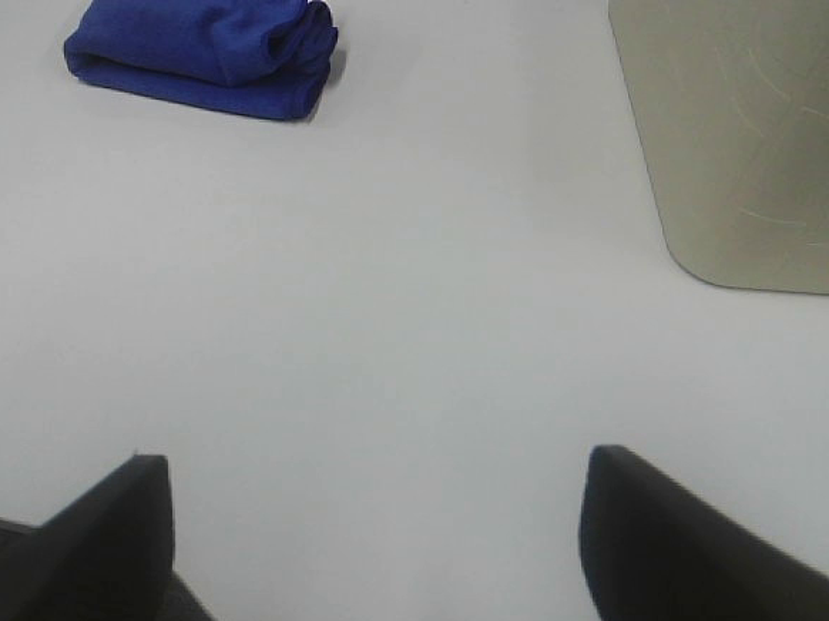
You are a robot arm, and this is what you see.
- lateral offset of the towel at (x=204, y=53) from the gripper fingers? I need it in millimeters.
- left by 104 mm
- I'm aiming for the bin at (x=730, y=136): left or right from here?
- right
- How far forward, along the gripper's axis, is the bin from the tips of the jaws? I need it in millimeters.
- 246 mm
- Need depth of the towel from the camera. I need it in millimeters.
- 477 mm
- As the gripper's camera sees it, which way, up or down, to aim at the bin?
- up
